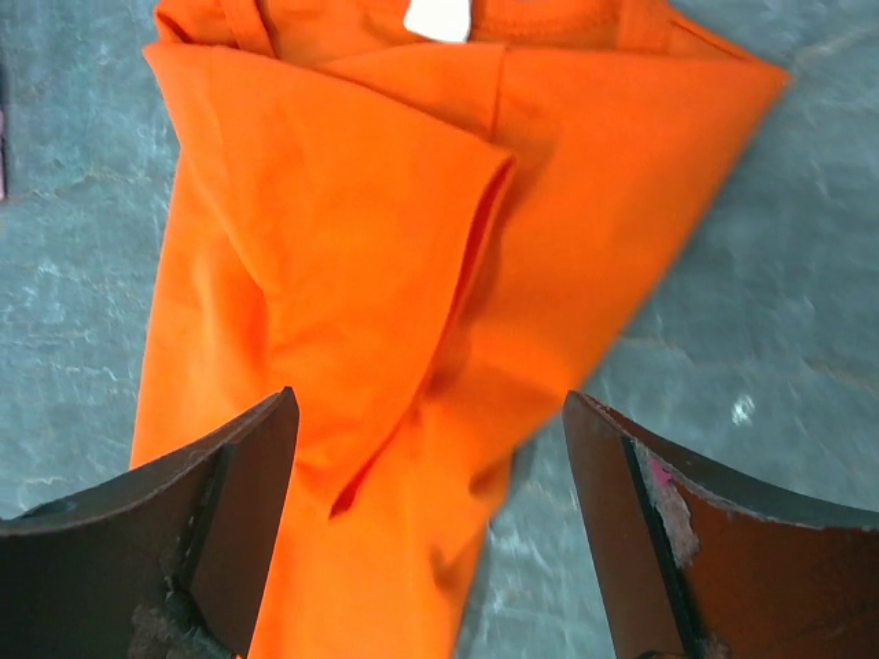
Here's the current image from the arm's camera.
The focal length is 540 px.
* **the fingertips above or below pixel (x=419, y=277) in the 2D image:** below
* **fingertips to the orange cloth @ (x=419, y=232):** 7 centimetres
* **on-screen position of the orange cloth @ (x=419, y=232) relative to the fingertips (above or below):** above
